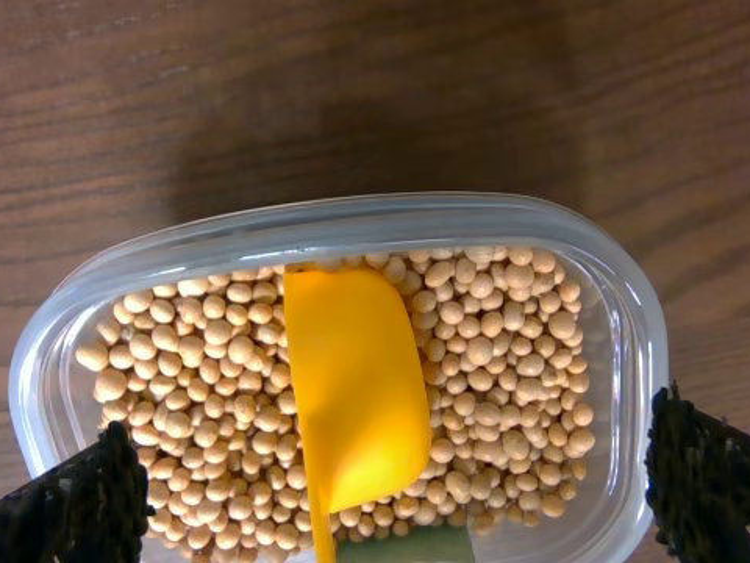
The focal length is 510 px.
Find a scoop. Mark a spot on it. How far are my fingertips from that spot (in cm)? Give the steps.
Where the fingertips would meet: pixel (377, 465), depth ≈ 9.5 cm
Scoop: pixel (353, 351), depth ≈ 13.0 cm
Ahead = object depth - fingertip depth = 13.0 - 9.5 = 3.5 cm
Right of the fingertips ≈ -0.6 cm
Down from the fingertips ≈ -1.6 cm
Straight-line distance = sqrt(ahead^2 + right^2 + down^2) = sqrt(3.5^2 + (-0.6)^2 + (-1.6)^2) = 3.9 cm
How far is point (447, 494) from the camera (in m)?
0.16
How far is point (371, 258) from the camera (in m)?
0.13
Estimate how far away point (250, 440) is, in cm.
14.3
